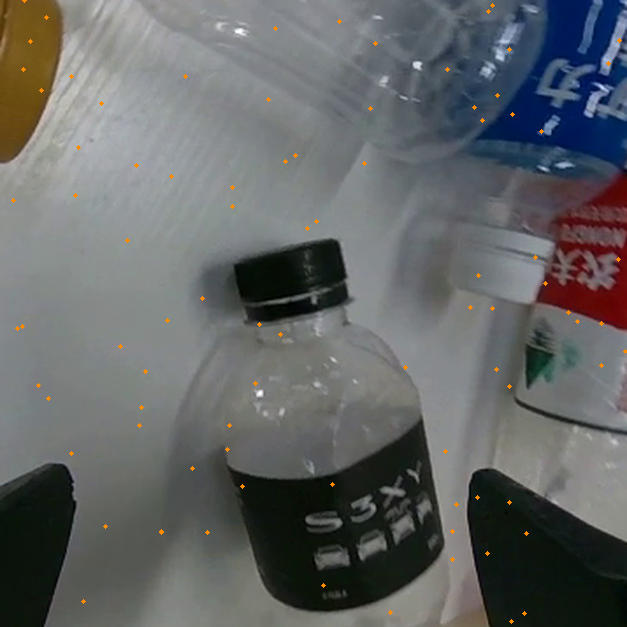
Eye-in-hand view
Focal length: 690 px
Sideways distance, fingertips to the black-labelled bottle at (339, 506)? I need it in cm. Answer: 1.9 cm right
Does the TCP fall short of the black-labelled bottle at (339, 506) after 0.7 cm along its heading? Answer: yes
